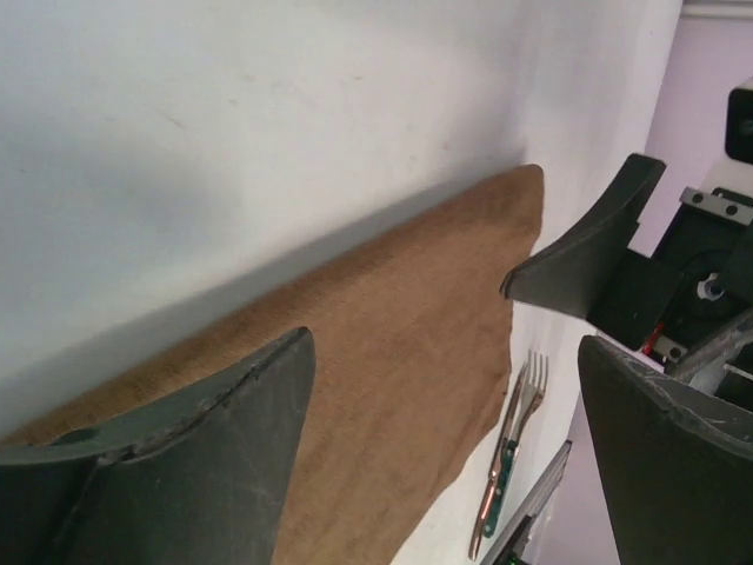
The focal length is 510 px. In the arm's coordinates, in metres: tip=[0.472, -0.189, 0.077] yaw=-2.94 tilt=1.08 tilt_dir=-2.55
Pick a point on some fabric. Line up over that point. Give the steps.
Fabric: pixel (404, 311)
Where the gripper would land: (282, 287)
Offset right in the picture ≈ 0.069 m
Offset up in the picture ≈ -0.050 m
Picture right, in the arm's axes = (cos(yaw), sin(yaw)) = (cos(-2.94), sin(-2.94)) = (-0.980, -0.200)
Picture up, in the arm's axes = (-sin(yaw), cos(yaw)) = (0.200, -0.980)
Move = offset right × picture right + offset up × picture up = 0.069 × (-0.980, -0.200) + (-0.050) × (0.200, -0.980) = (-0.078, 0.035) m
New position = tip + move = (0.472, -0.189) + (-0.078, 0.035) = (0.394, -0.154) m
Length of the move = √((-0.078)² + 0.035²) = 0.085 m
Lined up before the move (within 0.02 m)? 0.085 ≥ 0.02, so no
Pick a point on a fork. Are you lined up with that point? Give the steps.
Fork: pixel (535, 387)
Where the gripper would land: (282, 287)
Offset right in the picture ≈ 0.298 m
Offset up in the picture ≈ -0.282 m
Picture right, in the arm's axes = (cos(yaw), sin(yaw)) = (cos(-2.94), sin(-2.94)) = (-0.980, -0.200)
Picture up, in the arm's axes = (-sin(yaw), cos(yaw)) = (0.200, -0.980)
Move = offset right × picture right + offset up × picture up = 0.298 × (-0.980, -0.200) + (-0.282) × (0.200, -0.980) = (-0.348, 0.217) m
New position = tip + move = (0.472, -0.189) + (-0.348, 0.217) = (0.124, 0.028) m
Length of the move = √((-0.348)² + 0.217²) = 0.410 m
Lined up (within 0.02 m)? 0.410 ≥ 0.02, so no
